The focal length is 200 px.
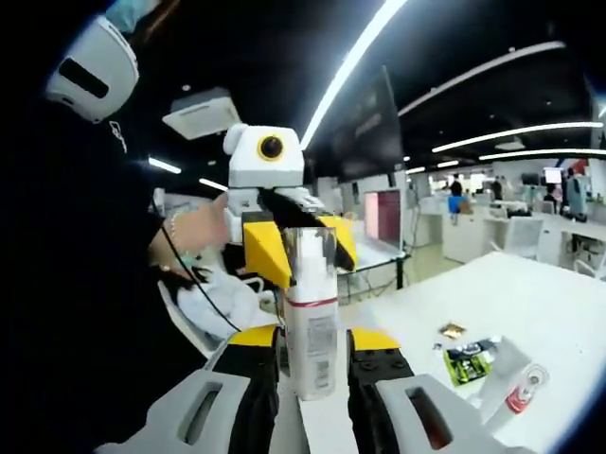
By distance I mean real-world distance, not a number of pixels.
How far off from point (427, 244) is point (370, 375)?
412.1cm

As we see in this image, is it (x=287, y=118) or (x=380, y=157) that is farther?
(x=287, y=118)

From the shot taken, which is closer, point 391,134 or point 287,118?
point 391,134

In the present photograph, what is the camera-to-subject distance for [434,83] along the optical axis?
1.998m

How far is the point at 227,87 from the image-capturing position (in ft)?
6.117

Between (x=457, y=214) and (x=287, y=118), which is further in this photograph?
(x=287, y=118)

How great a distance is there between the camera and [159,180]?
12.839ft

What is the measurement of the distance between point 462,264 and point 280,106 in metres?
3.632

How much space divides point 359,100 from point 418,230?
11.320 feet

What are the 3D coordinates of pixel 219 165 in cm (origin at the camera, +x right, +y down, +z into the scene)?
(-258.3, -186.3, 474.0)

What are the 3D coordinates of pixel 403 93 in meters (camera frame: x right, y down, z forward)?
(1.487, -2.369, 2.470)

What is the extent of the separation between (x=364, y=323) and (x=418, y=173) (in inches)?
220.29

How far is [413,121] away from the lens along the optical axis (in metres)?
3.481

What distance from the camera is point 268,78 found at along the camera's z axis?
1929mm

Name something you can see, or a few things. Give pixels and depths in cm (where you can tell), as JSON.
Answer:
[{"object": "green sachet", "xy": [465, 364]}, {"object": "red cap", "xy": [518, 402]}, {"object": "white bottle", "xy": [310, 317], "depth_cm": 10.4}, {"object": "small brown packet", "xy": [453, 330], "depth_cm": 38.4}]

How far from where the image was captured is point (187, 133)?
235.1 centimetres

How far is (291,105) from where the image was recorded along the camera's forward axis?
2691mm

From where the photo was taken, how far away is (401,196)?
2.142 ft
